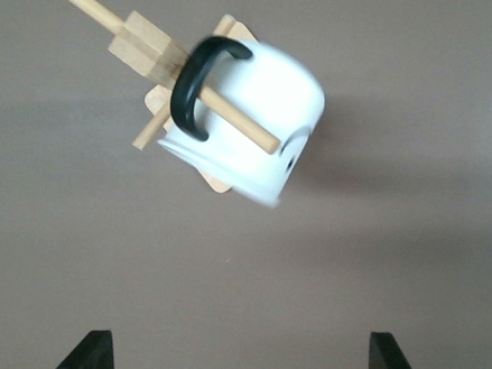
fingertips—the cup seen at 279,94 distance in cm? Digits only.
16.2

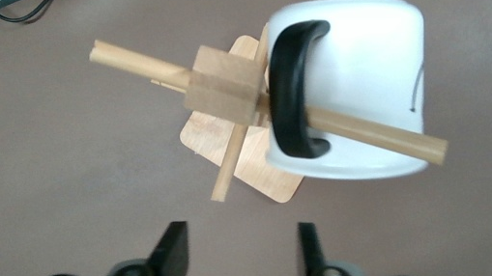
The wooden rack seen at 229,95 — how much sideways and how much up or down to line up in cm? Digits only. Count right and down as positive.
(-0.3, -7.1)

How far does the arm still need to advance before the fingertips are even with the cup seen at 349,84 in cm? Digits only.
1.9

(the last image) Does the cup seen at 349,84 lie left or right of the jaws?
right

